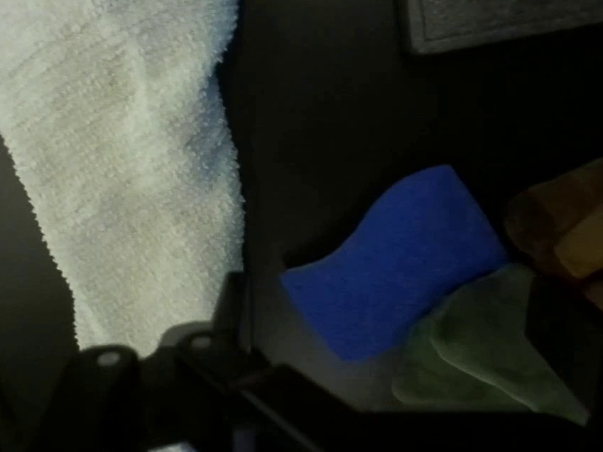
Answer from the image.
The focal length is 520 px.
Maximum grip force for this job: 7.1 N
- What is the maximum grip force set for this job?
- 7.1 N
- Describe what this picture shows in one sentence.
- A black gripper reaches over a dark surface with a fuzzy white cloth on the left and blue, green and brownish items on the right.
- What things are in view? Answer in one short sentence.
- There is a white cloth, a blue piece of material, a green cloth-like item, some brownish items, a dark grey object at the top edge and part of a black gripper.
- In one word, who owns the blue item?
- Unknown
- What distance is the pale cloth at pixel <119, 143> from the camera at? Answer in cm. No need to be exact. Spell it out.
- Twenty-six centimetres.
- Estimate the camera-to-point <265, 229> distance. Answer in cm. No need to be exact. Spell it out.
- Twenty-nine centimetres.
